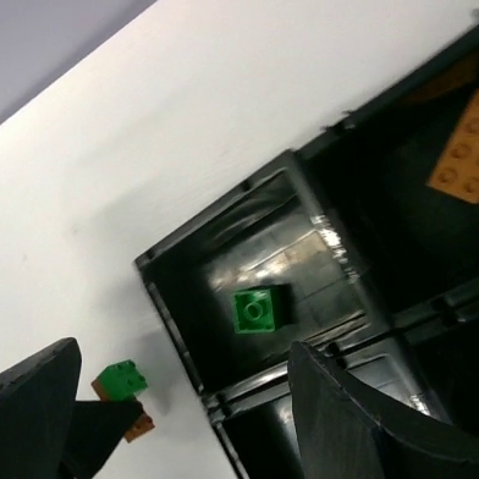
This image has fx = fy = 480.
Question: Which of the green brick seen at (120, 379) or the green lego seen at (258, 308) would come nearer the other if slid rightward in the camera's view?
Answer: the green brick

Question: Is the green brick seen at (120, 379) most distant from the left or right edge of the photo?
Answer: right

